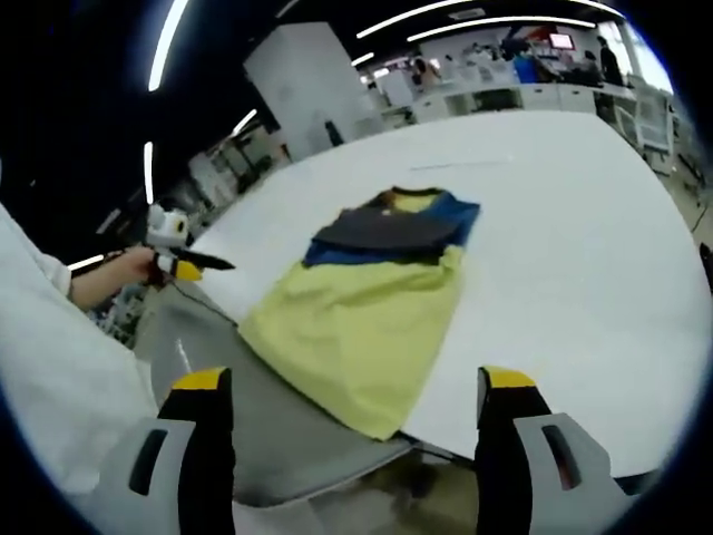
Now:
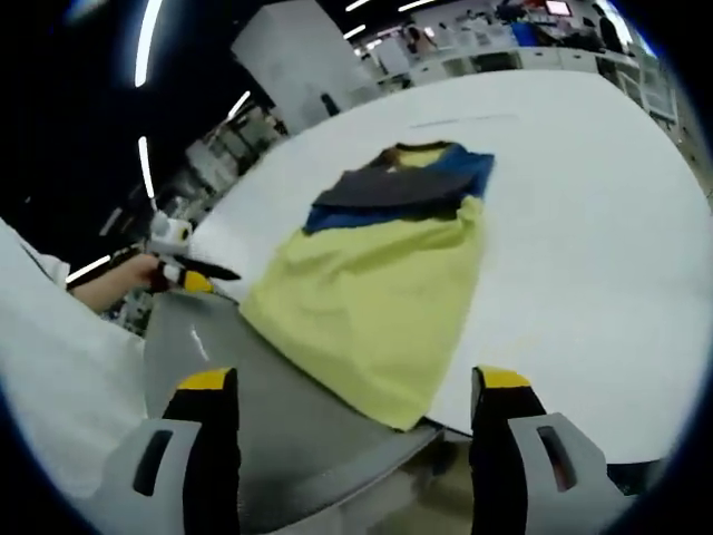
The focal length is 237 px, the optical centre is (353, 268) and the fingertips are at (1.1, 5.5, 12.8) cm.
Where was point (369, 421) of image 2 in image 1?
[352, 433]
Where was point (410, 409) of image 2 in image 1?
[388, 423]
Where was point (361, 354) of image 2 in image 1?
[350, 378]
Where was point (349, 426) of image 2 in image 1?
[335, 437]
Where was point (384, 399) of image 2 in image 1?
[367, 415]
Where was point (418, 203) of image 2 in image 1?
[407, 248]
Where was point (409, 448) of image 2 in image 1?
[386, 454]
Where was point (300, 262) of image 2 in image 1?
[298, 294]
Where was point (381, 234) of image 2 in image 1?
[372, 274]
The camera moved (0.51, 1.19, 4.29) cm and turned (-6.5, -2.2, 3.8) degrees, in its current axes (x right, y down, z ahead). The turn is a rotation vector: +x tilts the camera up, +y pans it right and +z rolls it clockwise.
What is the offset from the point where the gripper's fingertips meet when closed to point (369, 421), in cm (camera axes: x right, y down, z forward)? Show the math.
In image 1: (352, 433)
Lens distortion: too large to triangulate
Estimated depth ≈ 17.5 cm
Right of the camera ≈ 1.4 cm
Down from the camera ≈ 13.4 cm
From the fingertips = (right, down, depth) − fingertips = (1.4, 13.4, 17.5) − (1.1, 5.5, 12.8) = (0.3, 7.9, 4.7) cm
Between the fingers? no
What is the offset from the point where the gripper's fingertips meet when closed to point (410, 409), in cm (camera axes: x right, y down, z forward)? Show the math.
In image 1: (388, 423)
Lens distortion: too large to triangulate
Estimated depth ≈ 16.4 cm
Right of the camera ≈ 4.7 cm
Down from the camera ≈ 11.5 cm
From the fingertips = (right, down, depth) − fingertips = (4.7, 11.5, 16.4) − (1.1, 5.5, 12.8) = (3.6, 6.0, 3.6) cm
Between the fingers? no
